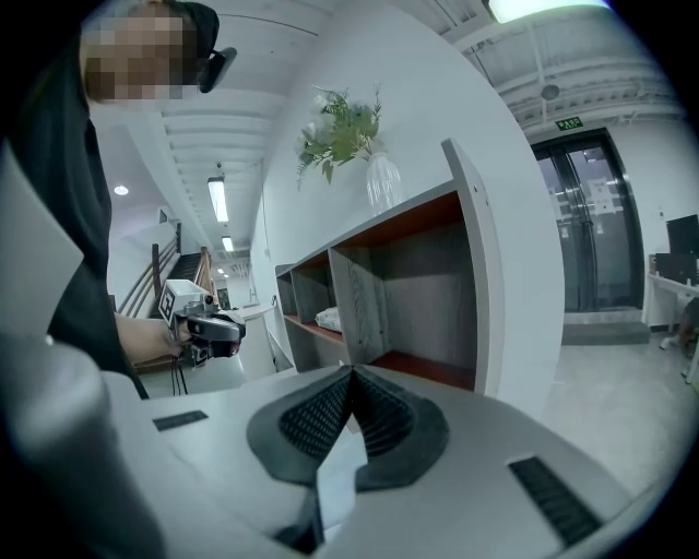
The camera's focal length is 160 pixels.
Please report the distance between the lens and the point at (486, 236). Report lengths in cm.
13.1 centimetres.

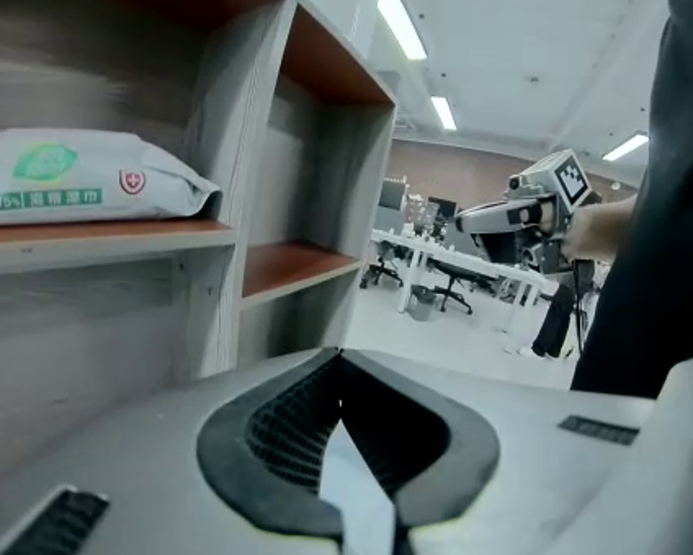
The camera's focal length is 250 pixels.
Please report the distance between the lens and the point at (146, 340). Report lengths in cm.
26.5 centimetres.

